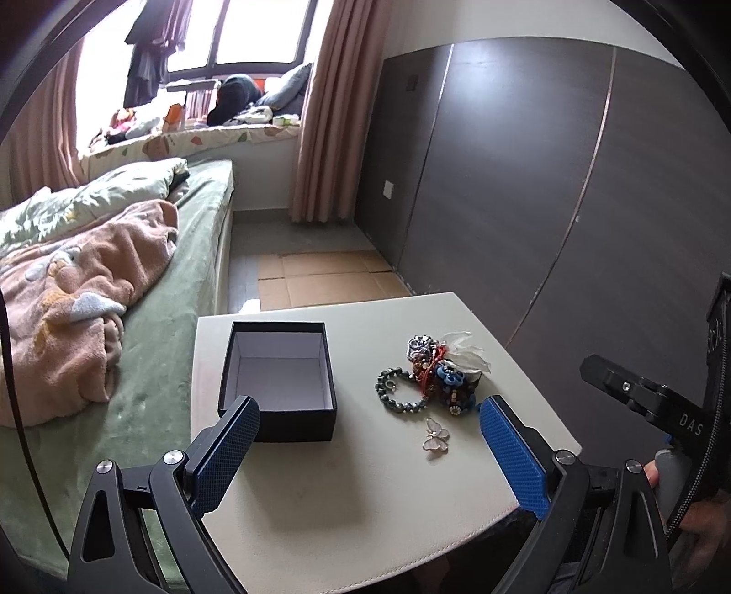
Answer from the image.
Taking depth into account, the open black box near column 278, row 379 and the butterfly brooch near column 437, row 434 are 18.4 centimetres apart.
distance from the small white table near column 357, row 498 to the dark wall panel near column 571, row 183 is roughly 77.9 centimetres
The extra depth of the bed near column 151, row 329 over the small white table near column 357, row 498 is 9.4 centimetres.
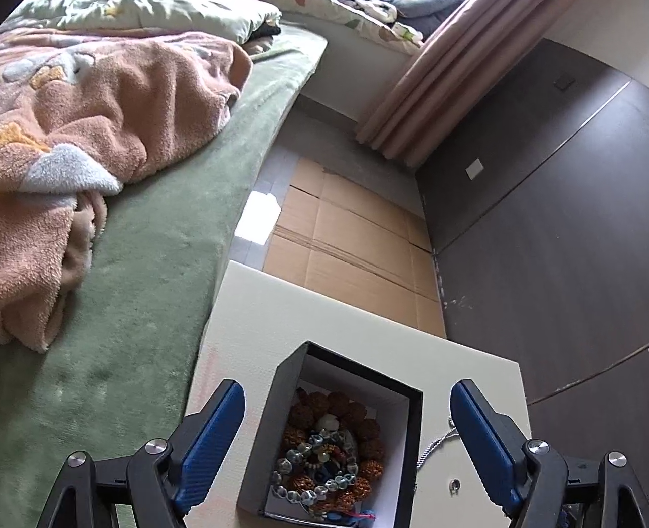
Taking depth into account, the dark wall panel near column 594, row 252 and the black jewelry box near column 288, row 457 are 87.4 centimetres apart.
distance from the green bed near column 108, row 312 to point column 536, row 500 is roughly 25.7 centimetres
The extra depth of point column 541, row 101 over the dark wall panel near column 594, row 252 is 32.6 centimetres.
